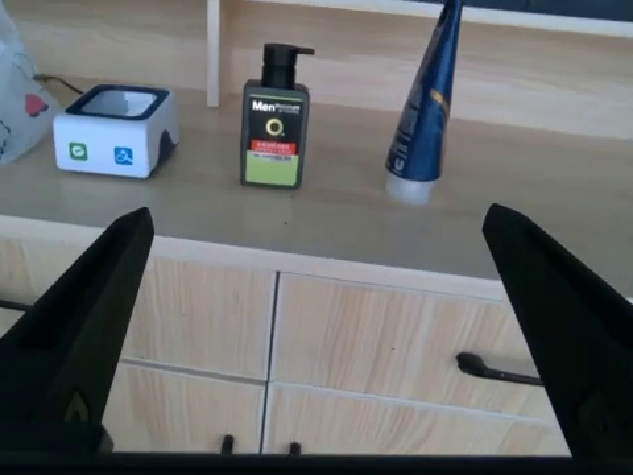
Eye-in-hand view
| depth reading for pixel (417,36) | 27.2 inches |
| pixel (530,253) distance from pixel (417,36) | 26.9 inches |
| pixel (409,23) farther than pixel (364,343) by | 11.2 inches |
| true distance pixel (364,343) to pixel (409,23) | 20.8 inches |
| pixel (530,253) distance from lens | 3.9 inches |
| pixel (215,42) depth estimate | 25.3 inches |
| pixel (148,41) depth (from camera) | 28.3 inches |
| depth of pixel (123,40) | 28.3 inches |
